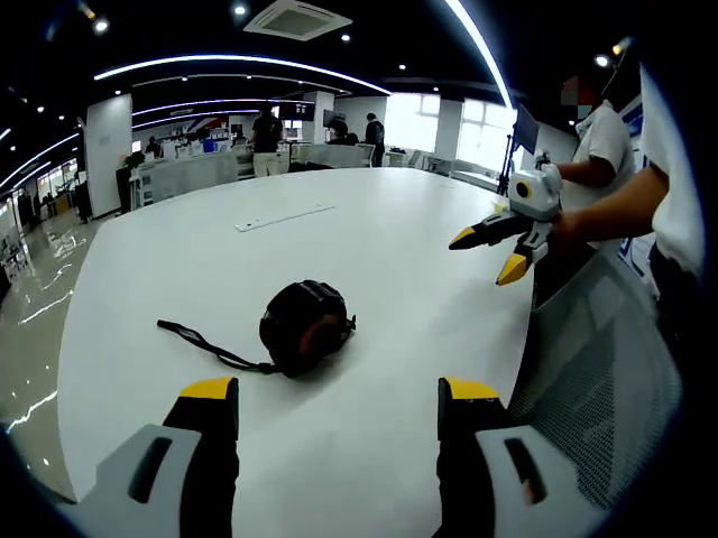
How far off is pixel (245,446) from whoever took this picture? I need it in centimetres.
14.8 centimetres
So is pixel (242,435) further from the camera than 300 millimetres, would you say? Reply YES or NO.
NO
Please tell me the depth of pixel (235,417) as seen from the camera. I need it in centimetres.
8.1 centimetres
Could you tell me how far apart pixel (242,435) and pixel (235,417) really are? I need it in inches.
4.6 inches
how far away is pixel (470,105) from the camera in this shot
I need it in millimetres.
4186 millimetres
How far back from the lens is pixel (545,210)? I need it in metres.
0.226 metres
